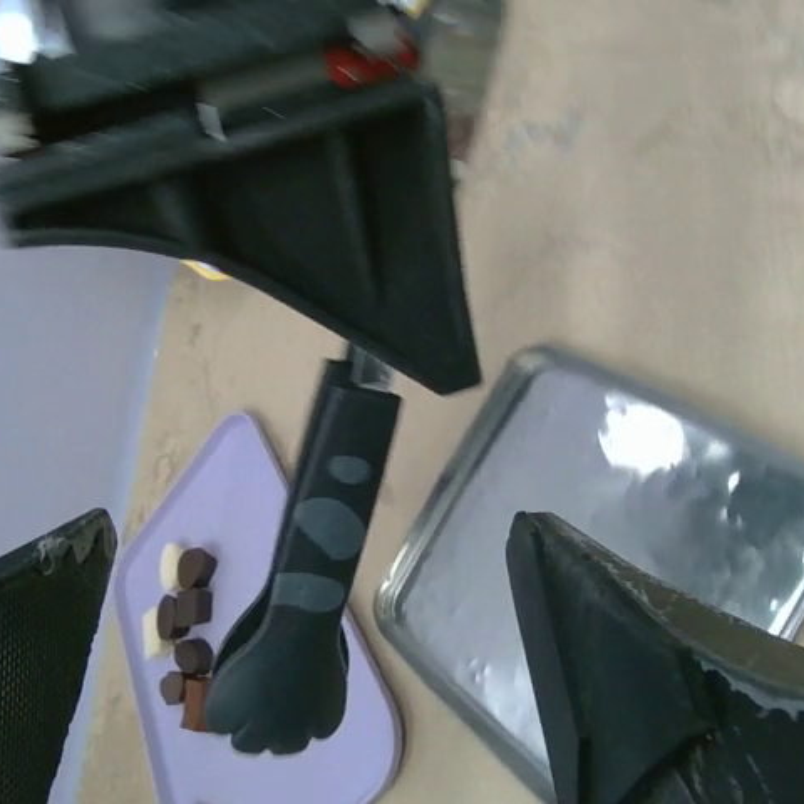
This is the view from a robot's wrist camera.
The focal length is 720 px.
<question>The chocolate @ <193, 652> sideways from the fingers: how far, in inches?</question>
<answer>left: 4.6</answer>
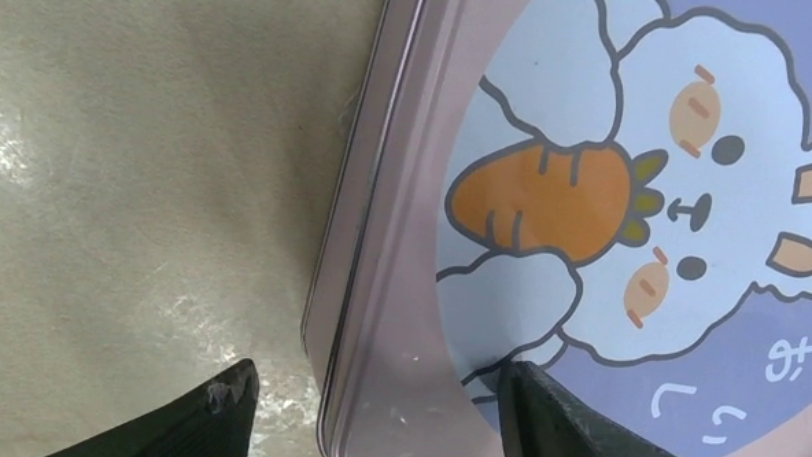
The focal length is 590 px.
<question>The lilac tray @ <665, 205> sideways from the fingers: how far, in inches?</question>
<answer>right: 2.7</answer>
